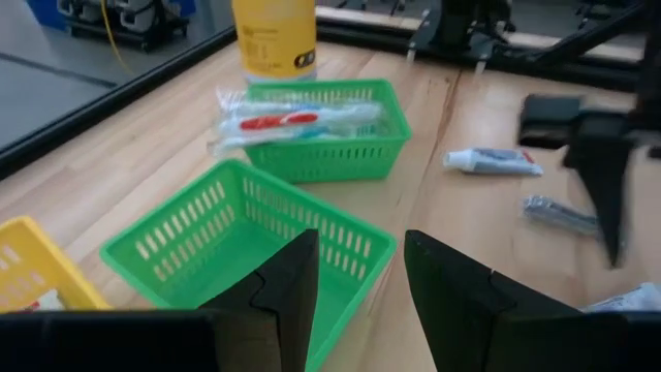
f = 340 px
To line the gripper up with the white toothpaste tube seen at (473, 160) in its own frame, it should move 5.0 in right and 1.2 in down.
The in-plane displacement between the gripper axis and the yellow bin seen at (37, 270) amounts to 8.6 in left and 3.1 in down.
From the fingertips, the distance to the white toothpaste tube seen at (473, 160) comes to 10.1 in.
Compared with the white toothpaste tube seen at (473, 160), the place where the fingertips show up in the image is lower.
